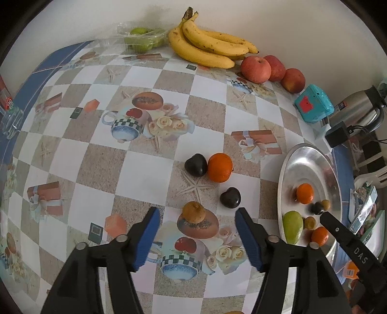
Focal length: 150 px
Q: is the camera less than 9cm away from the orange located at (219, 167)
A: nope
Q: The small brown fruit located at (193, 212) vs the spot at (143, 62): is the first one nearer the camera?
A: yep
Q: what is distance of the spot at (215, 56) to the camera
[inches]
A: 10in
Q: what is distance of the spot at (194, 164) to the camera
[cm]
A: 18cm
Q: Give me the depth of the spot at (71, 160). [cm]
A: 16cm
